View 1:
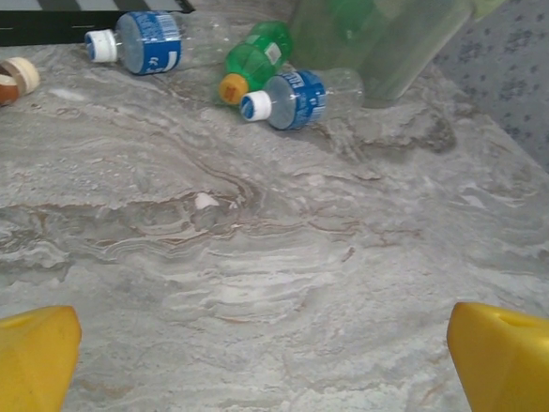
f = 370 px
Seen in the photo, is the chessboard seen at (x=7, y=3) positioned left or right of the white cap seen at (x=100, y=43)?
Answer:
left
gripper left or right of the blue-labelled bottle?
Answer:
right
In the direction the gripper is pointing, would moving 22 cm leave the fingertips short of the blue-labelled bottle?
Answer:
yes
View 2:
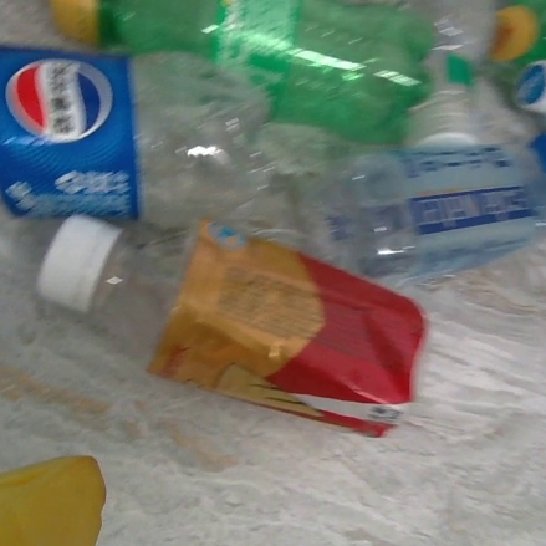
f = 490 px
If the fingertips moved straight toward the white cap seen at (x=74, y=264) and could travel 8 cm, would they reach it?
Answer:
no
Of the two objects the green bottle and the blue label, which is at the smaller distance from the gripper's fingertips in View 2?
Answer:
blue label
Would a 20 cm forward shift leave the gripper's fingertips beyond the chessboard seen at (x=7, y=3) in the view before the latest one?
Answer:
no
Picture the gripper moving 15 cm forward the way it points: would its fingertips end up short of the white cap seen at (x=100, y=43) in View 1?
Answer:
yes
